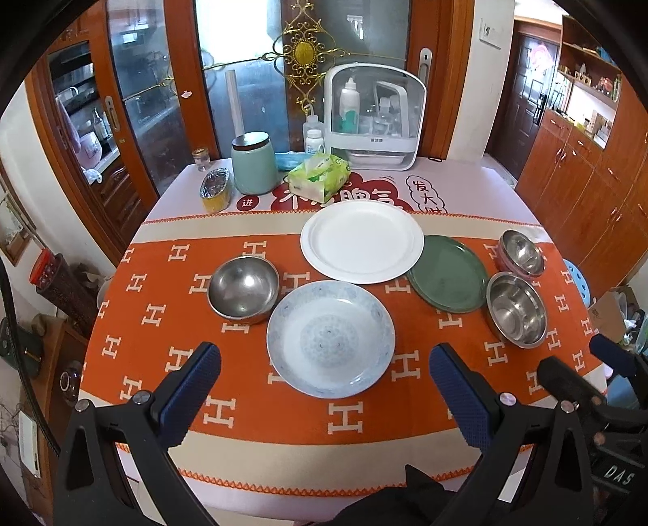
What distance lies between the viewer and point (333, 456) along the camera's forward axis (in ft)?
0.839

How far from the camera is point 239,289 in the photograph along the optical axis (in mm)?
374

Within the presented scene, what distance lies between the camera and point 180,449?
0.244 meters

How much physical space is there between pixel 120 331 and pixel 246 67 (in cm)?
73.8

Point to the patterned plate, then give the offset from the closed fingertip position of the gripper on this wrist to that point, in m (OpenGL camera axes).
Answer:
(330, 338), offset (0.012, -0.057, -0.222)

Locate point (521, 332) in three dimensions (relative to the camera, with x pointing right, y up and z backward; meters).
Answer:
(0.367, -0.107, -0.341)

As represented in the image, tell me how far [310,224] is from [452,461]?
0.481 m

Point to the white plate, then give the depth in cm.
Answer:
(362,241), 46.9 cm

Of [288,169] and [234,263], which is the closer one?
[234,263]

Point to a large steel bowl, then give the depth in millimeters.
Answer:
(516, 309), 367 millimeters

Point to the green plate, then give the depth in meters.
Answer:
[447, 274], 0.421 meters

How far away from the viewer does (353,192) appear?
579 mm

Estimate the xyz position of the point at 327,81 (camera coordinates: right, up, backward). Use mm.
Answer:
(12, 452, -456)

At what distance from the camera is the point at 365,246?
0.460 metres

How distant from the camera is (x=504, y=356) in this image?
32.4 cm

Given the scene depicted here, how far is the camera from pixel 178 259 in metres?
0.450

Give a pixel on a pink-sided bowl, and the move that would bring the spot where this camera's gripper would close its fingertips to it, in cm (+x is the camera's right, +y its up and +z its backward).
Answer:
(521, 252), offset (42.3, 8.1, -27.3)

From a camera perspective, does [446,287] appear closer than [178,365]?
No

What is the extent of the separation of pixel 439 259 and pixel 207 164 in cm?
71.0

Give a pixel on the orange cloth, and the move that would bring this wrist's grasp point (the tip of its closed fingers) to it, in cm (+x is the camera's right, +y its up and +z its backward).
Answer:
(161, 323), offset (-28.1, -5.2, -23.4)

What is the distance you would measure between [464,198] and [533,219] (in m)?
0.269

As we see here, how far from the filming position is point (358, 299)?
37.8 cm

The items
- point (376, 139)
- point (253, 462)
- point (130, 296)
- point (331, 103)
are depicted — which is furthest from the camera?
point (376, 139)
